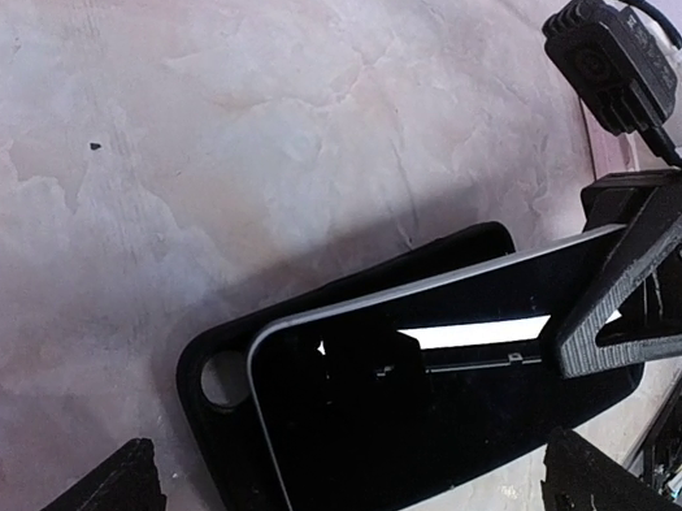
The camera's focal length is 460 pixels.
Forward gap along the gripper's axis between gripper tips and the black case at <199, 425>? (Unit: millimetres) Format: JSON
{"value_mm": 17}
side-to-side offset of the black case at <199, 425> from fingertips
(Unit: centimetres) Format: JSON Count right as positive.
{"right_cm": -4.1}
